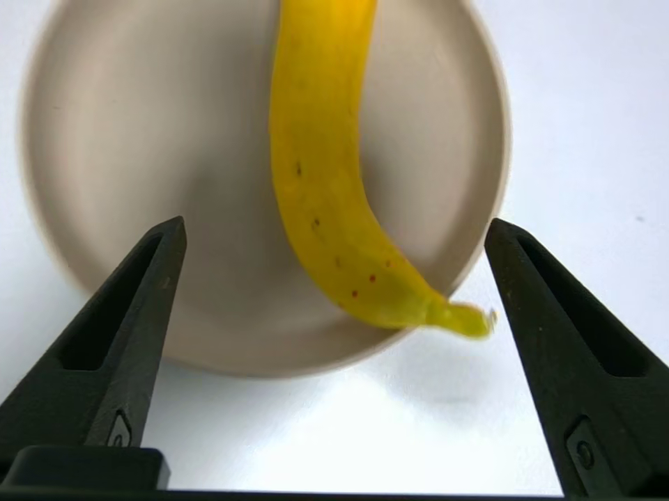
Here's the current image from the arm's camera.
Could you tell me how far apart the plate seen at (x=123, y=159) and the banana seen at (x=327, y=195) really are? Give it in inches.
About 4.1 in.
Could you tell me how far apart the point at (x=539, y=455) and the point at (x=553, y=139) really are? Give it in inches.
About 6.6 in.
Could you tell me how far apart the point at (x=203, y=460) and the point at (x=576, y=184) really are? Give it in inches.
About 9.5 in.
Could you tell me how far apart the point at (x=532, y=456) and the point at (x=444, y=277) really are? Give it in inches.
About 4.4 in.
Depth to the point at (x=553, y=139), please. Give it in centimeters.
About 25.5 cm.
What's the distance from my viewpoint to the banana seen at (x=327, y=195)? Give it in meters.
About 0.187 m.
